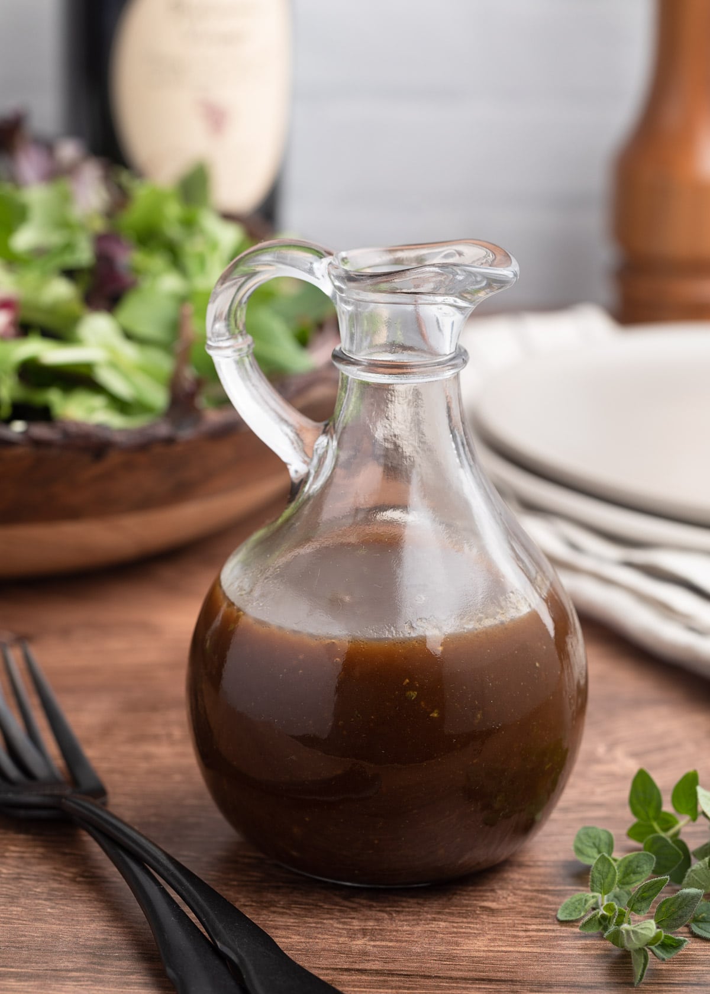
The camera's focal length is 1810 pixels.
[INFO] measured depth of the glass cruet: 40 centimeters
[INFO] the glass cruet aperture needed: 8 centimeters
[INFO] the glass cruet overall length: 14 centimeters
[INFO] bigger of the cruet glass handle at x=241, y=346 and the dark brown liquid: the dark brown liquid
[INFO] the cruet glass handle at x=241, y=346 width estimate: 3 centimeters
[INFO] the cruet glass handle at x=241, y=346 depth estimate: 42 centimeters
